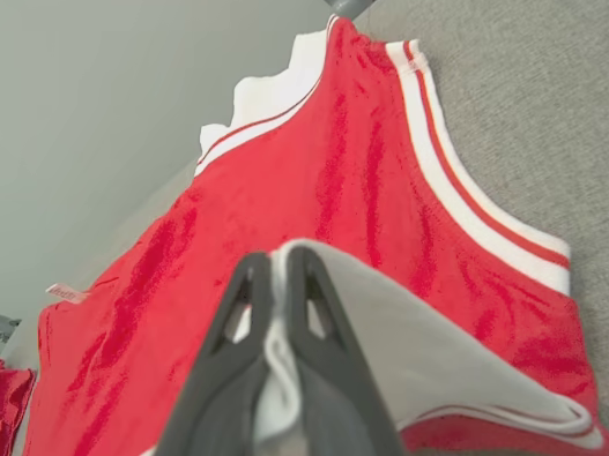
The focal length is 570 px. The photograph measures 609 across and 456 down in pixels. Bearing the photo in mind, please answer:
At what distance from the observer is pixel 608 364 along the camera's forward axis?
0.571 ft

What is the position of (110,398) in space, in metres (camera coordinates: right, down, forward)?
(-0.130, 0.114, 0.372)

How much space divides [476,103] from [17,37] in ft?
2.15

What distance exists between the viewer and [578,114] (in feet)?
0.71

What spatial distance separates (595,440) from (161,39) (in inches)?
26.79

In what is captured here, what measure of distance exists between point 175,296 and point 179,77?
0.47m

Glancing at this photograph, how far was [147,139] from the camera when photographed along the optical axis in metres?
0.84

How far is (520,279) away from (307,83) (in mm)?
210

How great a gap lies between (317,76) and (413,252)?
162 mm

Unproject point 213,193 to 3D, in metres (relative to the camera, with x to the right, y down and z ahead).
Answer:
(-0.063, -0.023, 0.387)

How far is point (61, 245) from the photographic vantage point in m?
1.03

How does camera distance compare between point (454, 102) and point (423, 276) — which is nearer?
point (423, 276)

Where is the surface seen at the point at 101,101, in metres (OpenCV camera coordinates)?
(-0.288, -0.180, 0.786)

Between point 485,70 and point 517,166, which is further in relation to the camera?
point 485,70

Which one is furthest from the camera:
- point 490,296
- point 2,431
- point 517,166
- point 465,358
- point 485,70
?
point 2,431

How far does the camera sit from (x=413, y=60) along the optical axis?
0.944 feet

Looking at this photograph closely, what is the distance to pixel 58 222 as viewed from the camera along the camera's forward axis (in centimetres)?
98.5

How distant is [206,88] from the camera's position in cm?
78.0

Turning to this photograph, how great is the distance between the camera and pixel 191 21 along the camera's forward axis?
2.294ft

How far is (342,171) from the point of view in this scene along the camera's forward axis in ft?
0.93

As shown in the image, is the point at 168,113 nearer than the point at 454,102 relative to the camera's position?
No

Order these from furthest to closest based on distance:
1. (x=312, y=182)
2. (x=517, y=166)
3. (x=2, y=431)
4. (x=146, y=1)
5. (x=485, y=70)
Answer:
1. (x=146, y=1)
2. (x=2, y=431)
3. (x=312, y=182)
4. (x=485, y=70)
5. (x=517, y=166)

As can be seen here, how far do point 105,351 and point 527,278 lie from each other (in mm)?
300
